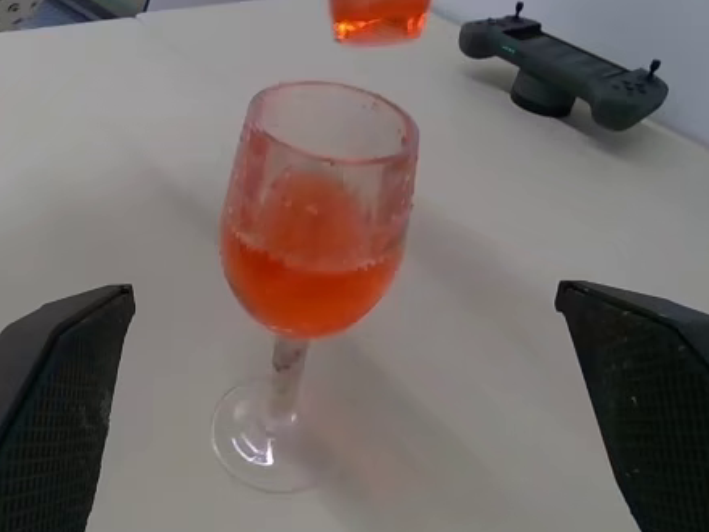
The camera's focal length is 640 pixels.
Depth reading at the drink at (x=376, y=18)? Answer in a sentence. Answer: The depth is 30.0 cm.
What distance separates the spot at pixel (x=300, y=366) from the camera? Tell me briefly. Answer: Around 27.4 cm.
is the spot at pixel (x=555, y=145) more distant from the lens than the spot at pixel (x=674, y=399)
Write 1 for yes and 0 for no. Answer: 1
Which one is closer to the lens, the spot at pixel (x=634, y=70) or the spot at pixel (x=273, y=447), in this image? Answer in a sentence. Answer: It's the spot at pixel (x=273, y=447).
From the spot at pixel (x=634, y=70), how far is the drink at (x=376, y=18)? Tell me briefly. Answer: About 42.3 cm, straight-line.
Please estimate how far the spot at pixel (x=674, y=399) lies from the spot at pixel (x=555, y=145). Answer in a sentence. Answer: They're about 56.8 cm apart.
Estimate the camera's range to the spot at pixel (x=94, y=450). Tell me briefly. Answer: Estimated at 8.0 cm.
